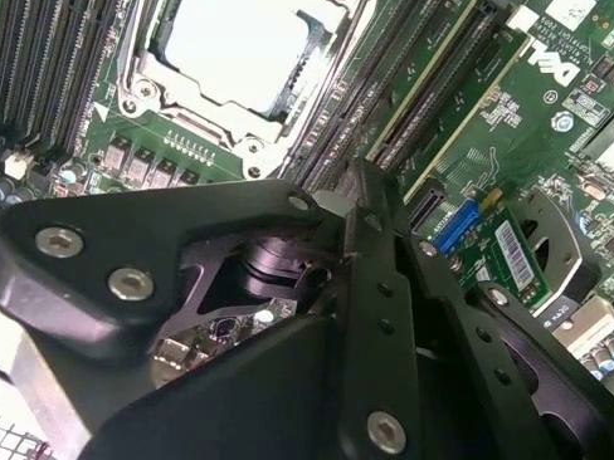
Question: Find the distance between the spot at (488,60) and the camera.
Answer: 6 inches

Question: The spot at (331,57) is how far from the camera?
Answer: 7 inches

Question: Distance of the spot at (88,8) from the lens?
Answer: 7 inches

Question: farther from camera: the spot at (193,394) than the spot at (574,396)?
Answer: No

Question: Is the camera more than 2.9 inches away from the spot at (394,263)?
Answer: Yes

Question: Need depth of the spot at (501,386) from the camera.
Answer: 3 inches

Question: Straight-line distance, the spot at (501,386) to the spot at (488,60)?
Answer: 5 inches

